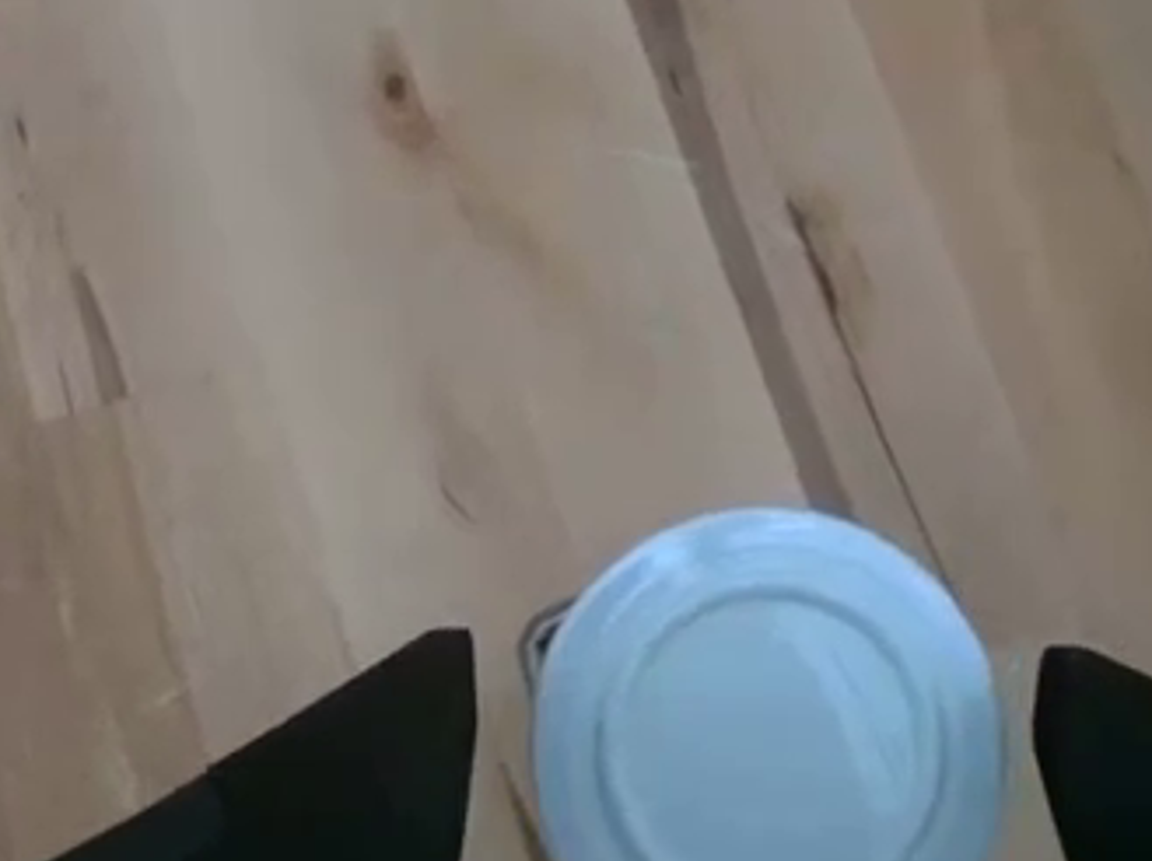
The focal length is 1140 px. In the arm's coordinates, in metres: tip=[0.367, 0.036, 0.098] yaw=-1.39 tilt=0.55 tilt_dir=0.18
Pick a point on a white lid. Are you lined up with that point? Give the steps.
White lid: pixel (765, 747)
Where the gripper would land: (765, 689)
Error right in the image ≈ -0.001 m
Error up in the image ≈ -0.005 m
Image right, in the arm's axes = (cos(yaw), sin(yaw)) = (cos(-1.39), sin(-1.39)) = (0.180, -0.984)
Image up, in the arm's axes = (-sin(yaw), cos(yaw)) = (0.984, 0.180)
Move = error right · image right + error up · image up = -0.001 · (0.180, -0.984) + (-0.005) · (0.984, 0.180) = (-0.005, 0.000) m
Target = tip + move = (0.367, 0.036) + (-0.005, 0.000) = (0.362, 0.036) m
Distance to move = √((-0.005)² + 0.000²) = 0.005 m
Lined up (within 0.02 m)? 0.005 < 0.02, so yes
